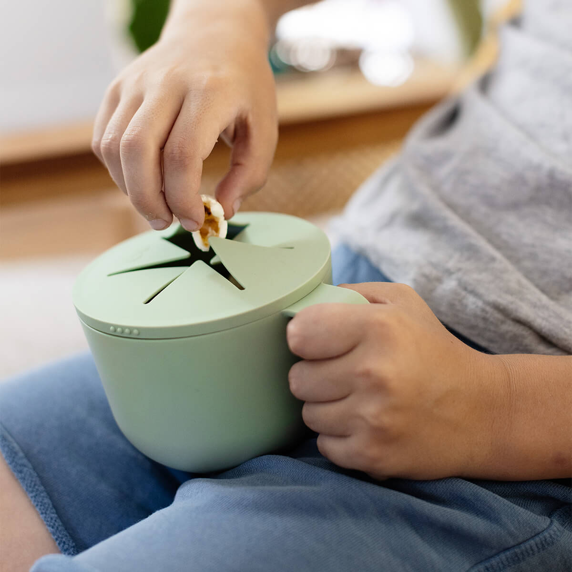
Q1. Which is further off, the snack piece held in fingers or the green snack cup?
A1. The snack piece held in fingers, I'd say.

Q2. Is it the case that the spot at pixel (87, 438) is closer to the camera than the spot at pixel (335, 440)? (yes/no)
A2. no

Q3. When you look at this photo, can you tell me which of the two, the spot at pixel (357, 422) or the spot at pixel (536, 72), is positioned farther away from the camera that took it?
A3. The spot at pixel (536, 72) is the farther one.

Q4. Distance of the snack piece held in fingers near (210, 223) relative to the green snack cup near (206, 335)?
A4. They're about 6.8 cm apart.

Q5. What is the depth value of the silicone cup lid?
A5. The depth is 28.6 cm.

Q6. What's the depth to the cup handle?
A6. 27.8 cm from the camera.

